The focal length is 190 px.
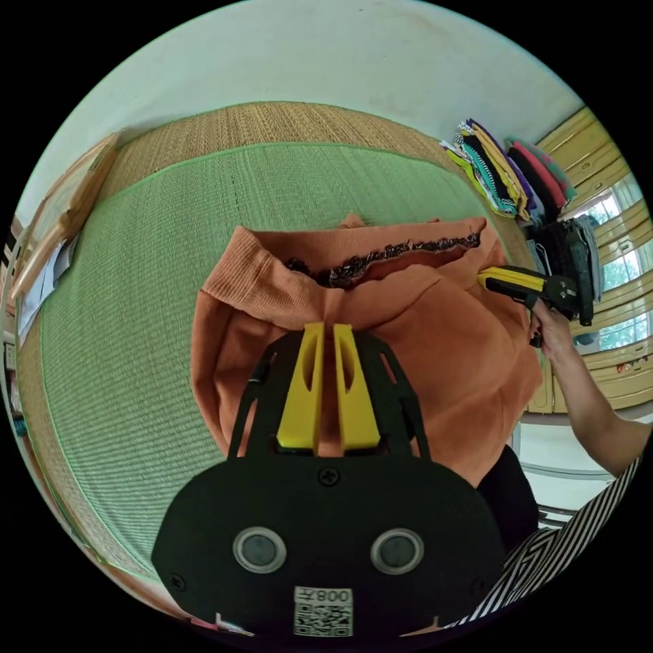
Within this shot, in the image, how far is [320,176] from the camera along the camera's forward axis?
313 millimetres

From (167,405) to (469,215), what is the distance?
2.871 ft

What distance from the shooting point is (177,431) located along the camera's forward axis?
7.54 inches

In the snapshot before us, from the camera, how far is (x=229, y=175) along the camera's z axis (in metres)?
0.261

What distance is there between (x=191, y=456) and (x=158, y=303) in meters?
0.220

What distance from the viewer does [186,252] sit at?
228 mm

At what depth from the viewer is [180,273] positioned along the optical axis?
223 millimetres

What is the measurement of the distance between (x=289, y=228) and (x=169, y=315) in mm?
224

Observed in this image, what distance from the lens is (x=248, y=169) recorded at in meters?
0.273

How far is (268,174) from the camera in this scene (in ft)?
0.926

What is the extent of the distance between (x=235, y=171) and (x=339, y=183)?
21.0 centimetres

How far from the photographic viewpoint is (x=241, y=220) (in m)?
0.259

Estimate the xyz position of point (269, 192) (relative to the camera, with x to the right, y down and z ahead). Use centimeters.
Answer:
(-10.7, -24.9, 27.7)

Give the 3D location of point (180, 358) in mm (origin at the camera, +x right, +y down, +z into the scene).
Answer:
(-198, 33, 210)

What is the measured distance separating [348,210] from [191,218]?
0.279m

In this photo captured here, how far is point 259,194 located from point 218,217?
0.083 m

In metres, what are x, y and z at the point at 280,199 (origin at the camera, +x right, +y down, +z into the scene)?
(-0.085, -0.231, 0.281)

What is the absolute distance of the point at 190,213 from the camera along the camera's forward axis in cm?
23.5
